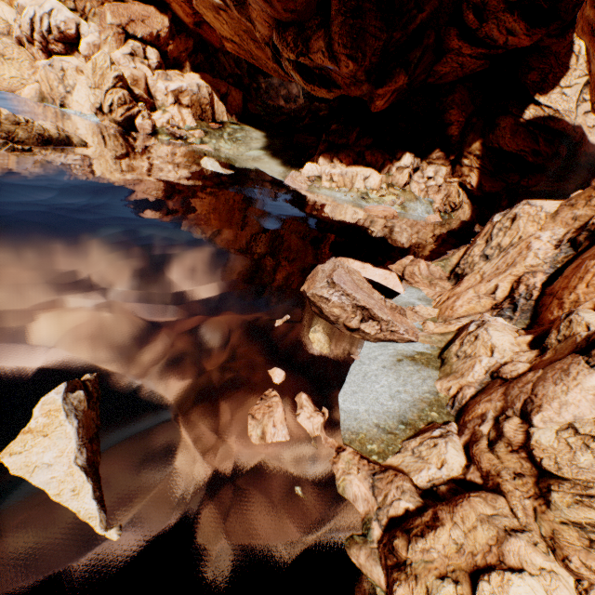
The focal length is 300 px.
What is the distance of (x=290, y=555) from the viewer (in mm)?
6074

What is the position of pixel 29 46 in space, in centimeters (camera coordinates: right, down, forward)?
(-4356, -4069, 4831)

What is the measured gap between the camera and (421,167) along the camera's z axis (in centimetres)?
4256

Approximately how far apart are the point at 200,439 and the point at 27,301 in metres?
8.14

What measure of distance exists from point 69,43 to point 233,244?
58452mm

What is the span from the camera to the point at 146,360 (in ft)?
30.8

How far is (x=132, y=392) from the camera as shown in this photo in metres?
8.32

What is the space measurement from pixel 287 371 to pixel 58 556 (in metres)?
6.74

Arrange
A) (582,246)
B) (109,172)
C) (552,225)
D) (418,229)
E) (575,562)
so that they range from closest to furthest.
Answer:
1. (575,562)
2. (582,246)
3. (552,225)
4. (109,172)
5. (418,229)

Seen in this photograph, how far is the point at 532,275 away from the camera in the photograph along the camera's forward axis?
41.9 ft

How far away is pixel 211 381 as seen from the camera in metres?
9.24

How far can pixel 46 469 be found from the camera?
6215 mm

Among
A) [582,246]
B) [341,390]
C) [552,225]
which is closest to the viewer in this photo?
[341,390]

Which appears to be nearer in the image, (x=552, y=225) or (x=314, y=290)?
(x=314, y=290)

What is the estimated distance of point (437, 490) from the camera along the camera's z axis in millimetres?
6781

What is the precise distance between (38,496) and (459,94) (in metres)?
53.1

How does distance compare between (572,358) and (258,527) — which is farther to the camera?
(572,358)

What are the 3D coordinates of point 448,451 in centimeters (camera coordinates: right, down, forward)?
(381, 388, 750)

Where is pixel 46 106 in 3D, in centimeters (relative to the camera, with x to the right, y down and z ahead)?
(-3709, -2818, 4388)

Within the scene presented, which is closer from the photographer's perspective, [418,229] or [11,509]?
[11,509]

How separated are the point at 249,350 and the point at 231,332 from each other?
1.17 m

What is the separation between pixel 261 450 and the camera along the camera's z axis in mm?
7805

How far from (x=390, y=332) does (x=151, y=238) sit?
13.5 meters
